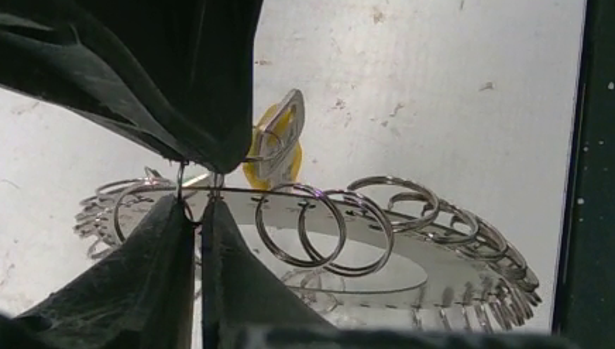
the spot at column 535, row 143 z-depth ... 11.5 inches
the spot at column 573, row 184 camera distance ... 11.1 inches
the spot at column 203, row 136 z distance from camera ... 4.5 inches
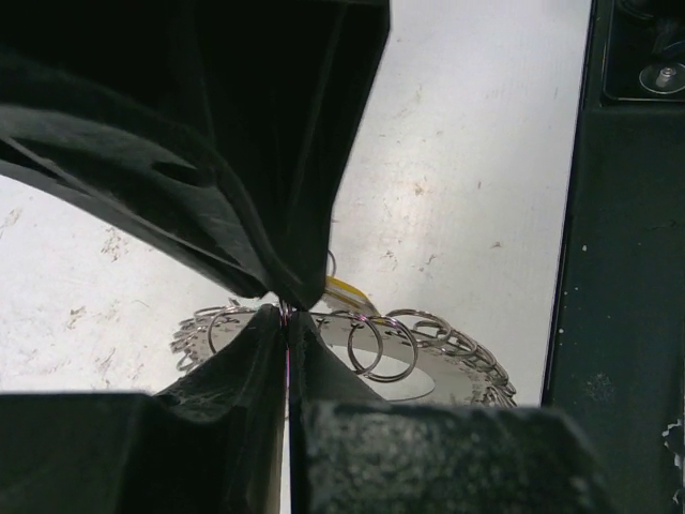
the spot at column 284, row 268 z-depth ... 4.0 inches
the spot at column 39, row 361 camera distance ... 14.0 inches
the spot at column 560, row 407 z distance from camera ... 10.4 inches
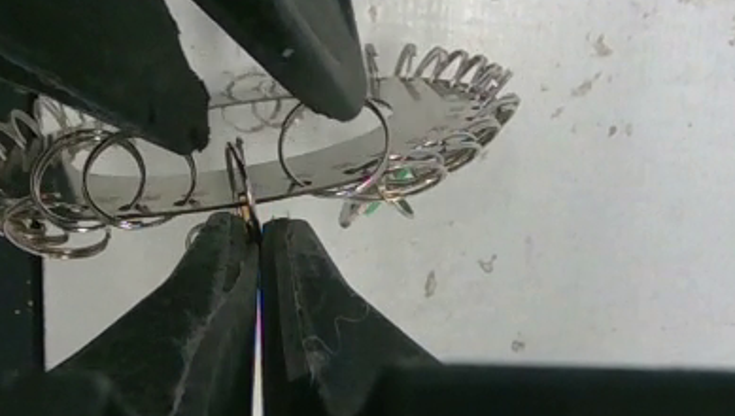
the spot at column 444, row 142 z-depth ... 6.8 inches
the spot at column 507, row 275 camera distance ... 13.4 inches
the spot at column 123, row 17 z distance from camera ... 4.8 inches
